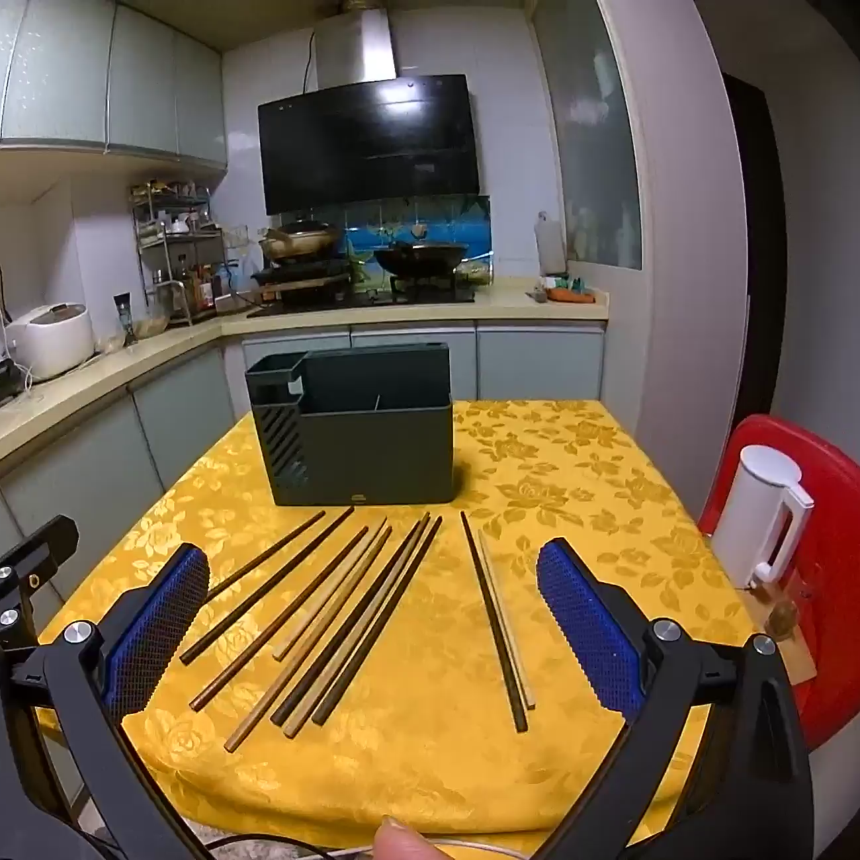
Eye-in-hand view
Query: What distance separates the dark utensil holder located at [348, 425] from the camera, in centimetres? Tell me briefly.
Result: The range from the camera to the dark utensil holder located at [348, 425] is 39.0 cm.
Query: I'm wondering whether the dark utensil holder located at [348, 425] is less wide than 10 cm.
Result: No.
